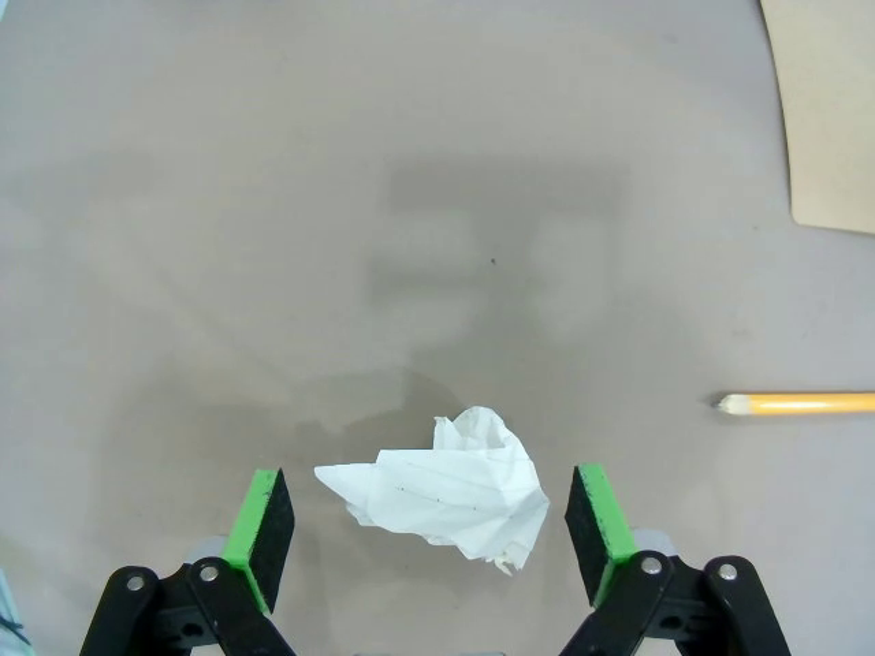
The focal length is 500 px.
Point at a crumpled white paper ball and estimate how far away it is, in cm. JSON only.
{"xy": [446, 492], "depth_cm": 12.3}
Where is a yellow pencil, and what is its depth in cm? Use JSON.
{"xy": [800, 403], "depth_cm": 15.4}
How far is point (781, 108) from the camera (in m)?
0.14
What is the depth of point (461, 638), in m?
0.18
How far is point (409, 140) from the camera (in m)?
0.15
